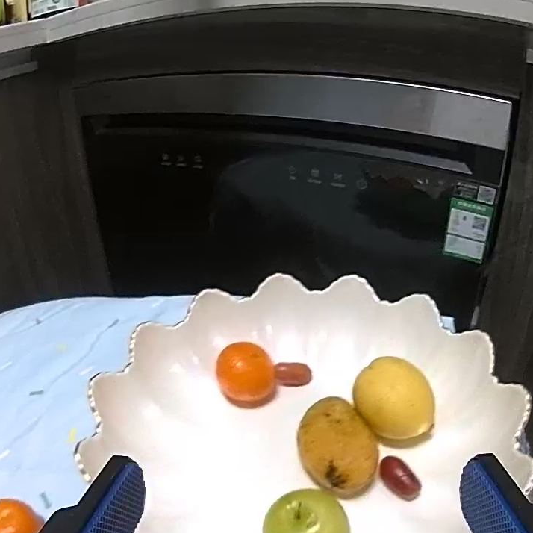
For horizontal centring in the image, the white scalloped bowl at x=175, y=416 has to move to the right.
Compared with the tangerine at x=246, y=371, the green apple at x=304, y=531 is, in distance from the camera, closer.
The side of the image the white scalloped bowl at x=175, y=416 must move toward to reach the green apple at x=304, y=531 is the right.
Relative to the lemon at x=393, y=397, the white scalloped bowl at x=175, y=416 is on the left in the image.
